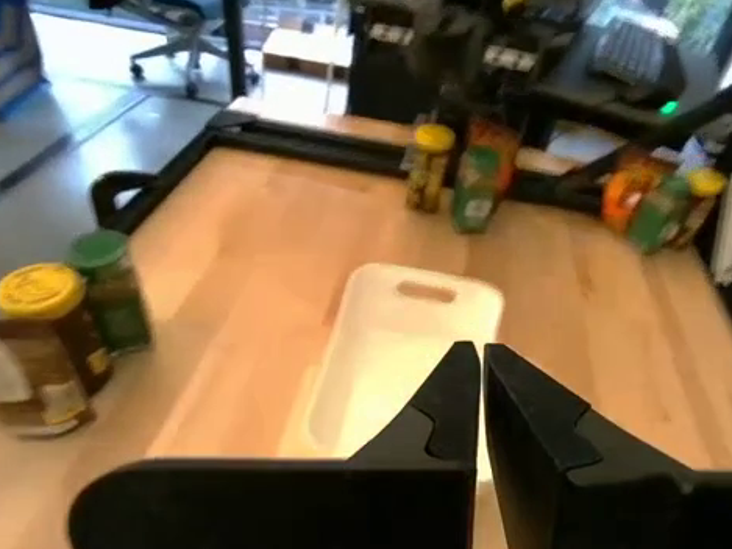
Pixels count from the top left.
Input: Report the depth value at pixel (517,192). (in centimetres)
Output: The camera is 72.3 centimetres from pixel (517,192).
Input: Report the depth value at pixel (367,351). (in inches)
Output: Maybe 19.4 inches.
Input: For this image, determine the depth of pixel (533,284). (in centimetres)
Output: It's about 58.9 centimetres away.
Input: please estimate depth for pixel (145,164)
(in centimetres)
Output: Close to 230.7 centimetres.
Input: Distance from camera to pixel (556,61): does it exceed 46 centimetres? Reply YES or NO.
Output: YES
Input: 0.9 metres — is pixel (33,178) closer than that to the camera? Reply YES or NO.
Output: NO
